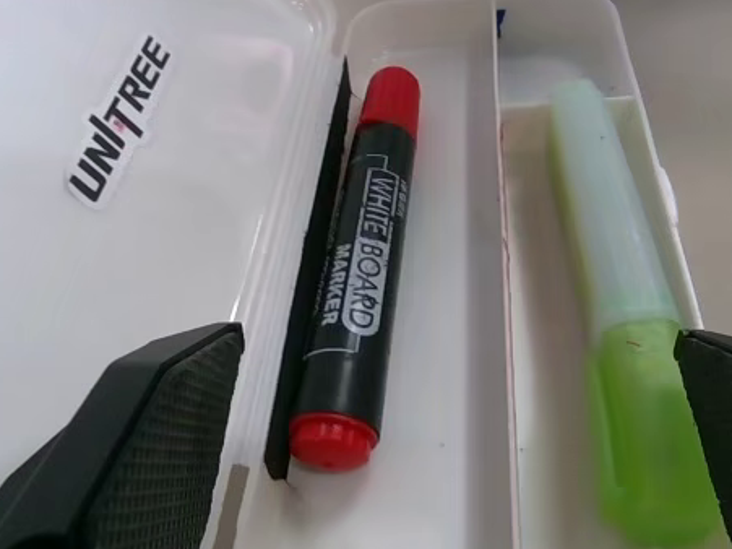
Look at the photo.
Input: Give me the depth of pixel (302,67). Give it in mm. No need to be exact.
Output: approximately 198 mm
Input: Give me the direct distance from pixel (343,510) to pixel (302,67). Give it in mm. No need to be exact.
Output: approximately 131 mm
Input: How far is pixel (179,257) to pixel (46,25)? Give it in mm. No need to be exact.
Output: approximately 57 mm
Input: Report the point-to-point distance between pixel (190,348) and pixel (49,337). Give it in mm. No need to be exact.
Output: approximately 40 mm
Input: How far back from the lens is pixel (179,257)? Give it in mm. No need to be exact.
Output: approximately 138 mm
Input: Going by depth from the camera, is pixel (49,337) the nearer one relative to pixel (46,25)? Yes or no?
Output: yes
